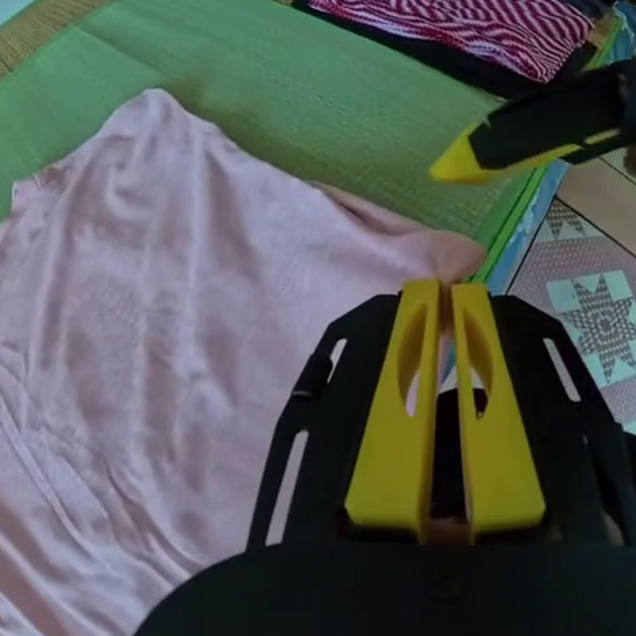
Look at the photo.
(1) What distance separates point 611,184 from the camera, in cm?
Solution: The camera is 107.6 cm from point 611,184.
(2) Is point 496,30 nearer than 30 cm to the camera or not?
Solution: No.
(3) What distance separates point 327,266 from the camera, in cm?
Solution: Approximately 28.0 cm.
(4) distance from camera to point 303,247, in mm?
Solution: It's roughly 288 mm from the lens.
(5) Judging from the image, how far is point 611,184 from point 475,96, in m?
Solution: About 1.162 m, straight-line.
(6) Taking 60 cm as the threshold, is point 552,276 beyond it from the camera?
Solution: Yes.
